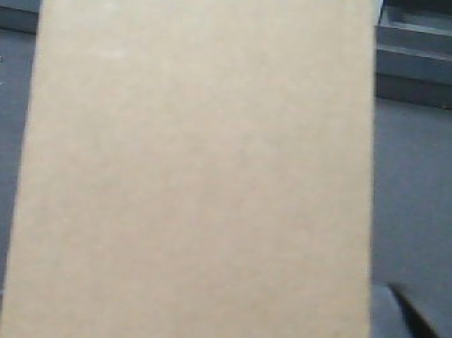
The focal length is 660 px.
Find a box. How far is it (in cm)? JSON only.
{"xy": [195, 188], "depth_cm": 8.5}
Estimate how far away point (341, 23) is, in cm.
8.7
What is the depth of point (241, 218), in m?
0.084
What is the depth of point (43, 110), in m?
0.088
